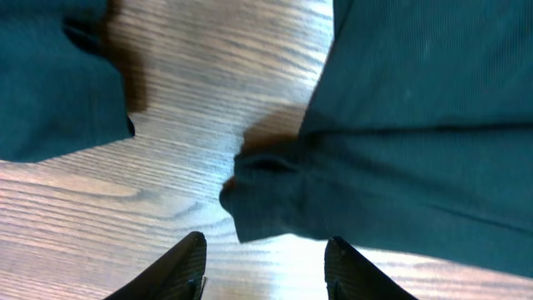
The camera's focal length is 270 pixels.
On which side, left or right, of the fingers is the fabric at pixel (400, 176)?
Right.
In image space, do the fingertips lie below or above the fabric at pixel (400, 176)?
Below.
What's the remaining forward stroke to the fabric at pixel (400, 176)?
About 5.7 cm.
